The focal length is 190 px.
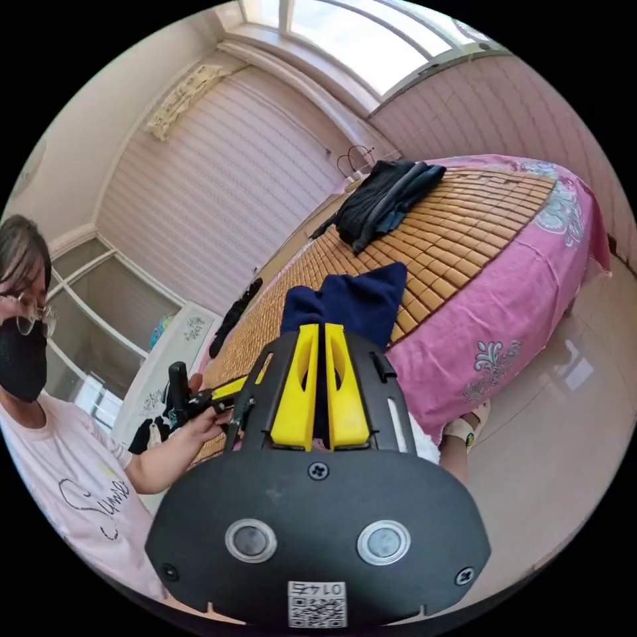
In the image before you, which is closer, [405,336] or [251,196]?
[405,336]

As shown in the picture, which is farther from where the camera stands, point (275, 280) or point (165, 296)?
point (165, 296)

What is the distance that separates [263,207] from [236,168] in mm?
542

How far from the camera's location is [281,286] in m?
0.972

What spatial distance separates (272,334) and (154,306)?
7.748ft

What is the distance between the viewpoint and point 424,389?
222 millimetres

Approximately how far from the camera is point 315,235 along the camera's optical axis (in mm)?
1024

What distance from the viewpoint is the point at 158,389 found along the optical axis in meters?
1.254

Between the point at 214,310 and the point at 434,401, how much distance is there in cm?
275.1

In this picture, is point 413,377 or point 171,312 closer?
point 413,377

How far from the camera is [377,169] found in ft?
1.687

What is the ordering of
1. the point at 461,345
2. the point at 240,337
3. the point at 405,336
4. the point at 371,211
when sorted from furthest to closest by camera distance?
the point at 240,337 > the point at 371,211 > the point at 405,336 > the point at 461,345

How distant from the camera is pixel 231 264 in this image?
2057 millimetres

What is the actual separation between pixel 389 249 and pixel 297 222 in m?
1.845

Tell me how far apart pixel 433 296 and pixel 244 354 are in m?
0.814

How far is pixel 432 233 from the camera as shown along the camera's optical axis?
32.6 cm

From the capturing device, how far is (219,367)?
1.099 m

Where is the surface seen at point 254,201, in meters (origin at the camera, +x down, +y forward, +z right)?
(-1.334, 1.677, -0.700)

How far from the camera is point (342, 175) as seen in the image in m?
1.654

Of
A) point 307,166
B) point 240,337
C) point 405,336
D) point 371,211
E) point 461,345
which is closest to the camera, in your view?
point 461,345

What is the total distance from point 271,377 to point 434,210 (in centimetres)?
52.7

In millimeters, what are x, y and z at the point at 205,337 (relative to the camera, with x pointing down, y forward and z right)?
(147, 2014, -1386)

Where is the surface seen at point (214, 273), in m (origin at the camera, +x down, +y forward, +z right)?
(-0.647, 2.075, -1.318)
